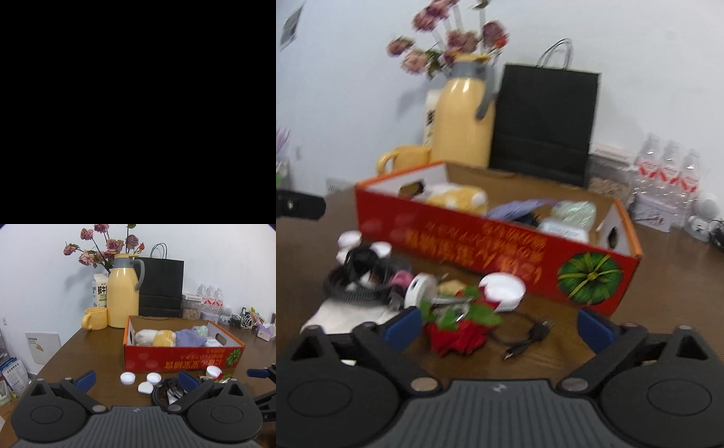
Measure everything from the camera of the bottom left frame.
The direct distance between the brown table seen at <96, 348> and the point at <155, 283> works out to 43 centimeters.
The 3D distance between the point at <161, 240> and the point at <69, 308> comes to 71 centimeters.
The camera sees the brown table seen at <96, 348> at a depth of 37 centimeters.
